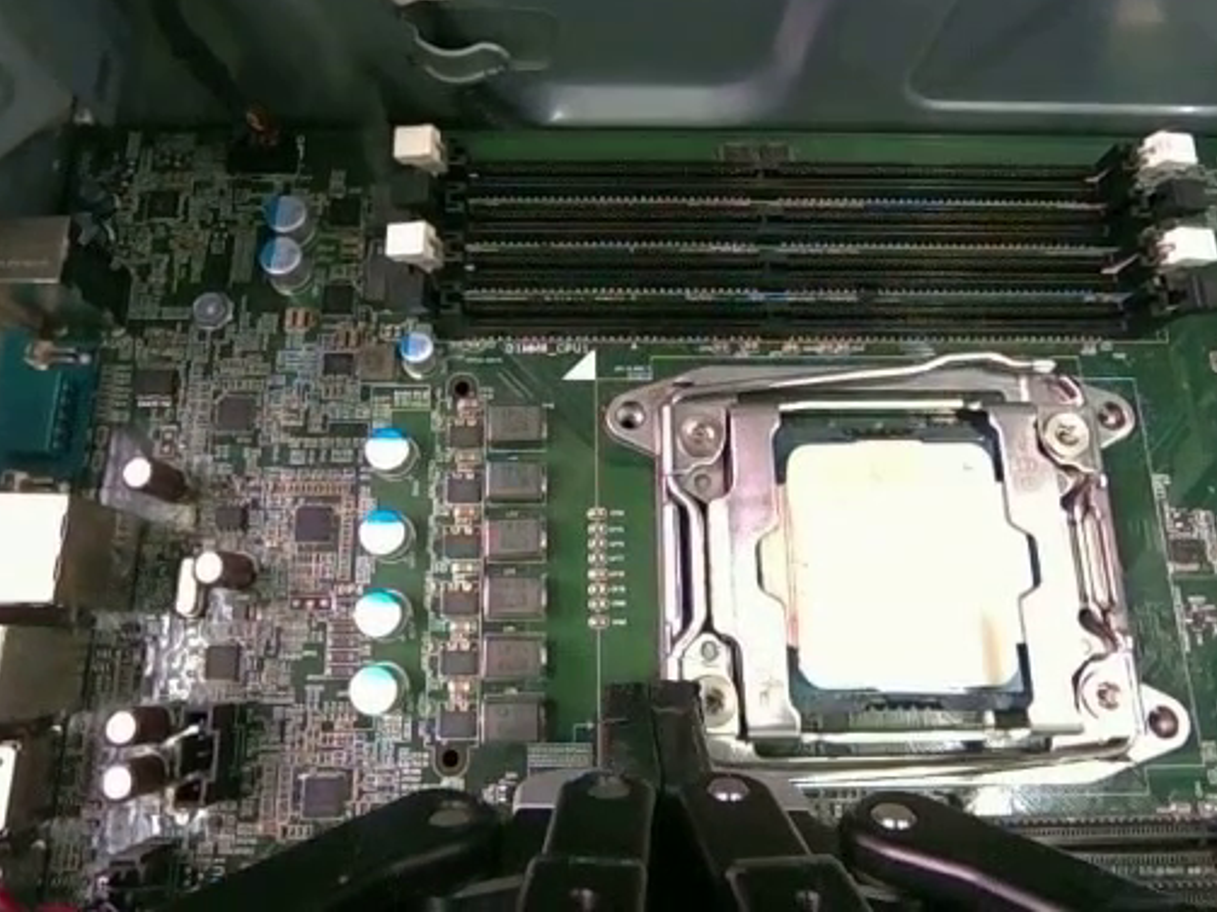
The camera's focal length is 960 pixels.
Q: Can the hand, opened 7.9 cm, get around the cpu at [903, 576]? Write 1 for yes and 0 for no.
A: 1
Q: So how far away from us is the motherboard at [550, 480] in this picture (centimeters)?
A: Around 18.2 cm
